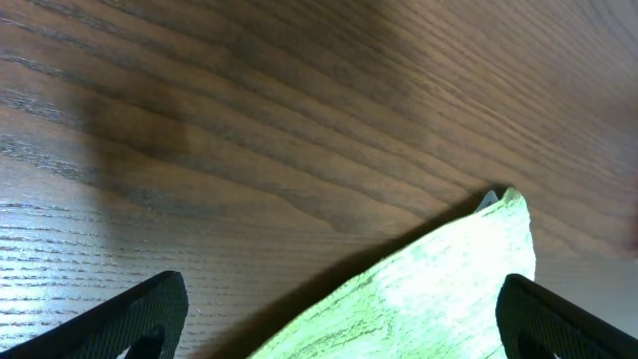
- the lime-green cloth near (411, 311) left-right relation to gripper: right
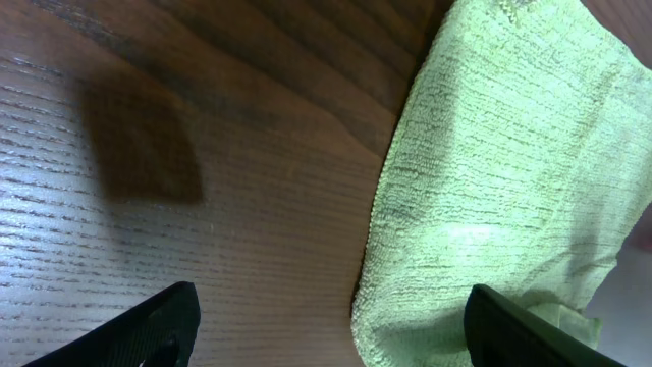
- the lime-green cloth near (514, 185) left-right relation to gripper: right
